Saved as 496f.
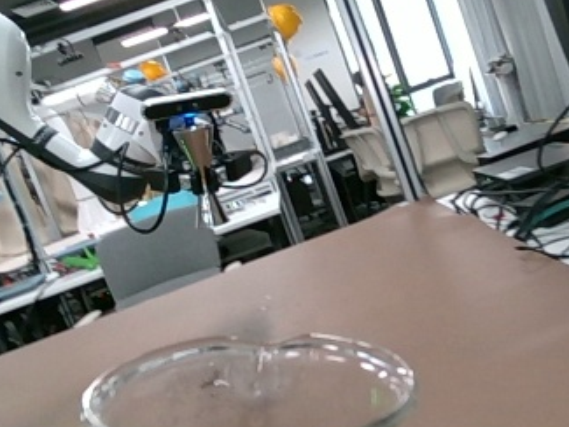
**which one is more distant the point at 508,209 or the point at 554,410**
the point at 508,209

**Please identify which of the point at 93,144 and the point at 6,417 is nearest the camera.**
the point at 93,144

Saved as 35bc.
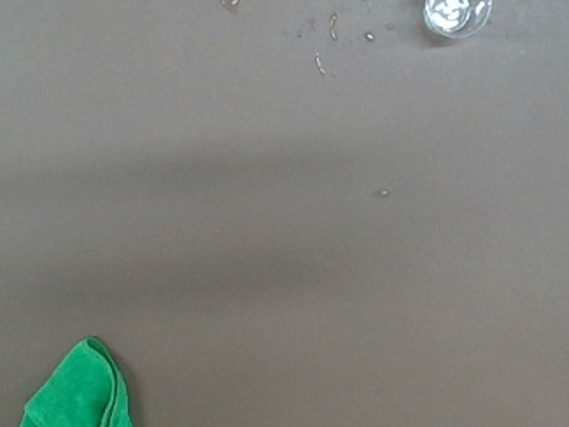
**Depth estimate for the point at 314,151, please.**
61.0 cm

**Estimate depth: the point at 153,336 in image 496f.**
120.2 cm

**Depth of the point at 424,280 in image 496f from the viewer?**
93.2 cm

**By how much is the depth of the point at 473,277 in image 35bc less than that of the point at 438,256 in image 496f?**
40.4 cm

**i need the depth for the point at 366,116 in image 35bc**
59.8 cm

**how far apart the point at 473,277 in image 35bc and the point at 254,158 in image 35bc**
23.0 cm

